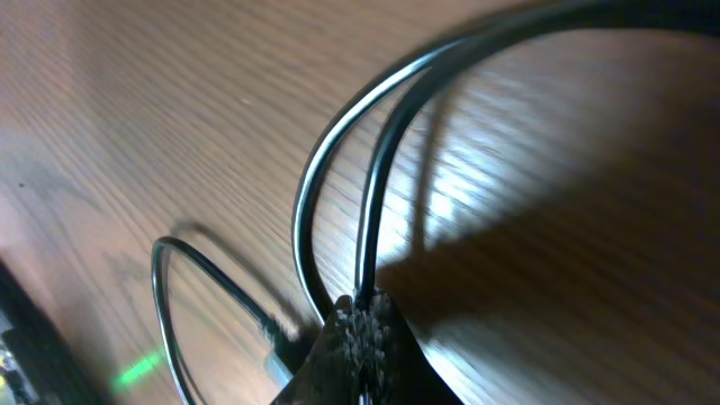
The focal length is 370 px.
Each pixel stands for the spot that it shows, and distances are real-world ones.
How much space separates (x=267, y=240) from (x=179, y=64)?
6.2 cm

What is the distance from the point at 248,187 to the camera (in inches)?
4.42

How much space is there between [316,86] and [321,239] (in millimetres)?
40

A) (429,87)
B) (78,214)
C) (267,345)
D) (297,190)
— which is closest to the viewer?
(429,87)

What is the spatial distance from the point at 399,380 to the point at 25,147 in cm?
27.7

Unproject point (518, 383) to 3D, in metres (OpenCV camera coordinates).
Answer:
(0.035, 0.040, 0.079)

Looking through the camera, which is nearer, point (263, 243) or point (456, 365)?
point (456, 365)

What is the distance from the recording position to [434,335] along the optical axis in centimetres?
8.8

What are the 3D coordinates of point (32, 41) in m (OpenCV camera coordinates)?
(-0.156, -0.077, 0.174)

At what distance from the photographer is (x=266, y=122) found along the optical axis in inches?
3.94

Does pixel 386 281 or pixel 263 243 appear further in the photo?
pixel 263 243

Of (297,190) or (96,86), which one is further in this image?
(96,86)

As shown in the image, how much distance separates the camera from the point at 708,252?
0.055 m

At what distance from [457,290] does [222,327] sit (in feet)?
0.345

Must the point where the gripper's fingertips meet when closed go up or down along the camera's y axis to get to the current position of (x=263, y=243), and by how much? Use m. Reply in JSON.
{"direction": "up", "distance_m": 0.021}

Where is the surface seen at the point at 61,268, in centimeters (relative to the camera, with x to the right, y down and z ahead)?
(-20.8, 4.7, 25.4)

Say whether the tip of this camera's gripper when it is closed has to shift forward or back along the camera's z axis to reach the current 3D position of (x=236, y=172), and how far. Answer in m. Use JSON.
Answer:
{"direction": "forward", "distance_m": 0.019}

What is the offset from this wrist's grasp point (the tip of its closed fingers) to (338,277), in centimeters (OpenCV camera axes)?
(-0.5, -1.4, 0.6)

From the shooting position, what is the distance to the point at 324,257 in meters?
0.101

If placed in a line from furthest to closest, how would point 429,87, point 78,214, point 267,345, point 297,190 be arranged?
point 78,214
point 267,345
point 297,190
point 429,87

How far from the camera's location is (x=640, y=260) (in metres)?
0.060

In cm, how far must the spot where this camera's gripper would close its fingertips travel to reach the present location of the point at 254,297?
4.8

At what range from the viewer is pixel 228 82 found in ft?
0.342

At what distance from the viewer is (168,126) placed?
128mm

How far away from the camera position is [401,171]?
0.080 m

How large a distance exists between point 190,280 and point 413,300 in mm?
103
